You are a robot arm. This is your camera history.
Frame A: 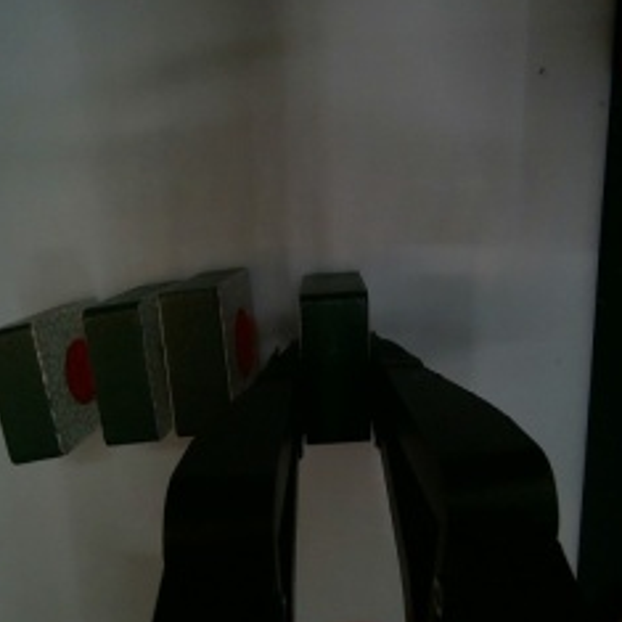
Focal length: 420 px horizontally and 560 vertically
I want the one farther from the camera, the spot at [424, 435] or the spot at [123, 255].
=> the spot at [123, 255]
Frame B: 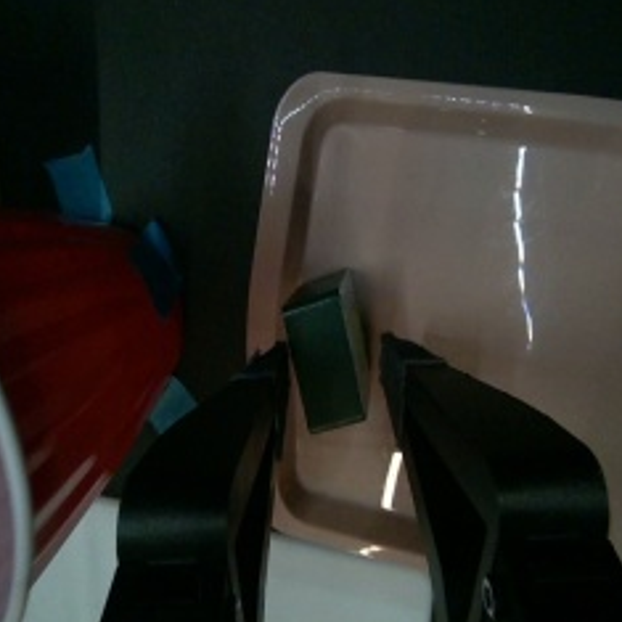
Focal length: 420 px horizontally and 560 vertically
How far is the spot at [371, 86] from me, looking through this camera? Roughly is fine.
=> 156 mm
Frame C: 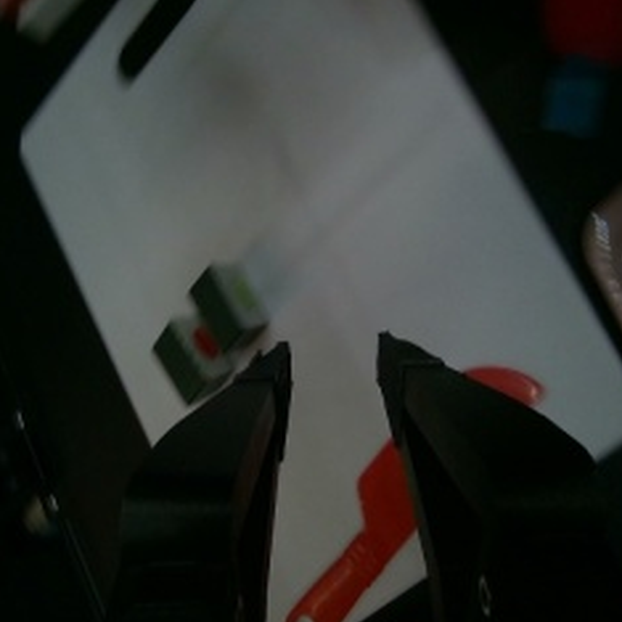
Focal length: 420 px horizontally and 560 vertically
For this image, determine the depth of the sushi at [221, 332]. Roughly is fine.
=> 251 mm
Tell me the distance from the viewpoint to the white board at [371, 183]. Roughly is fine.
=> 250 mm
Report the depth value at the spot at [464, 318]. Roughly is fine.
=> 238 mm
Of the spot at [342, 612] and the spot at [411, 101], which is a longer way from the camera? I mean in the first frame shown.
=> the spot at [342, 612]
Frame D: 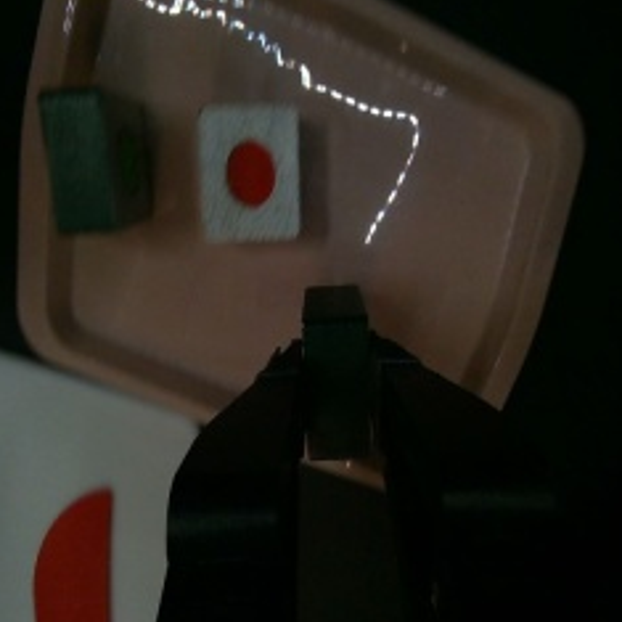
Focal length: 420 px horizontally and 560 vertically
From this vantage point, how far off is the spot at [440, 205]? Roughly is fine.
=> 179 mm
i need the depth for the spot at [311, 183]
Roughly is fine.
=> 178 mm
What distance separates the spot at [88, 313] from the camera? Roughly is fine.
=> 190 mm
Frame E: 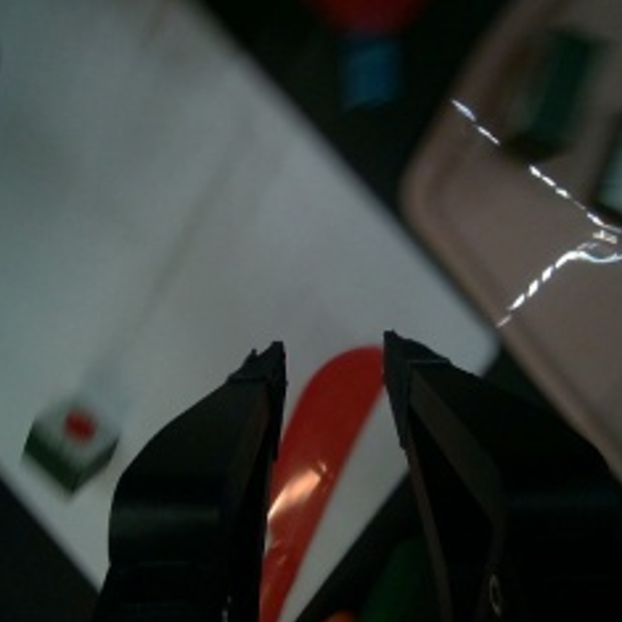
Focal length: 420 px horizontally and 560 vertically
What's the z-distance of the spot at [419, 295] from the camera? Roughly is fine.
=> 231 mm
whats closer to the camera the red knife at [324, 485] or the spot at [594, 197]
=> the spot at [594, 197]
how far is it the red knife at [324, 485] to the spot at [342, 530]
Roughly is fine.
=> 25 mm
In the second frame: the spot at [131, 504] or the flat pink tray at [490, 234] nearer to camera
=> the spot at [131, 504]
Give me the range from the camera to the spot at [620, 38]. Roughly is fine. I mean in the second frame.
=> 146 mm
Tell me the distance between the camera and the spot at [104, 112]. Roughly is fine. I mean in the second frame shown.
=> 191 mm
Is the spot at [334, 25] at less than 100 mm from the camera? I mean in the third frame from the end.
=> no
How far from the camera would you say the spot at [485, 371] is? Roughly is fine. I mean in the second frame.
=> 175 mm
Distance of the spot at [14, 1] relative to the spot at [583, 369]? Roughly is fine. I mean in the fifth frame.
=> 375 mm
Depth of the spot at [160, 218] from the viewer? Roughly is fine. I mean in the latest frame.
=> 256 mm
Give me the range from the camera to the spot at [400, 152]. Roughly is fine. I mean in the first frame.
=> 151 mm
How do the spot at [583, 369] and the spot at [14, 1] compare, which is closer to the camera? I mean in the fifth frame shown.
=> the spot at [583, 369]
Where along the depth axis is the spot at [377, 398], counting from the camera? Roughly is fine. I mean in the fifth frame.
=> 243 mm
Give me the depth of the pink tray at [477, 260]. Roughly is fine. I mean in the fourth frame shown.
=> 185 mm
